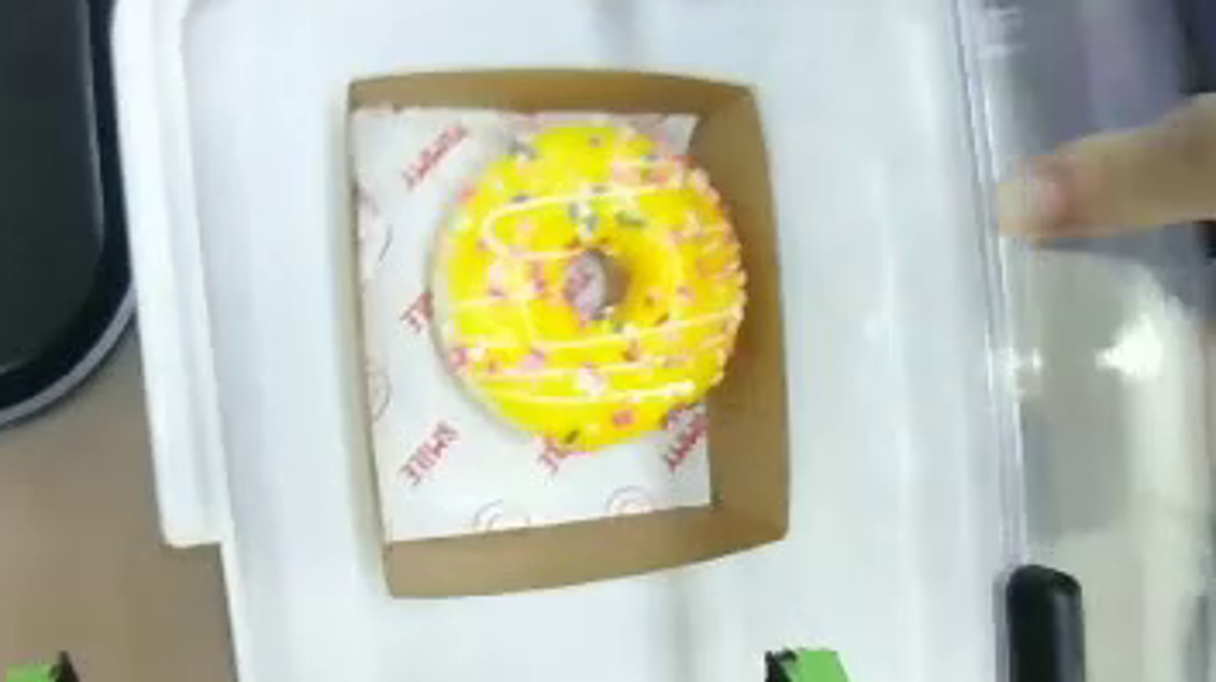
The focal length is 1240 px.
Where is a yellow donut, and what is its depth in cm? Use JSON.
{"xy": [590, 284], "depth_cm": 35.3}
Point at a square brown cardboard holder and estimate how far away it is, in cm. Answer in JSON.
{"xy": [752, 452], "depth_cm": 38.1}
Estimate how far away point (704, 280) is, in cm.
35.7
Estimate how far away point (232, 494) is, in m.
0.341
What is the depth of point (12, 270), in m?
0.329
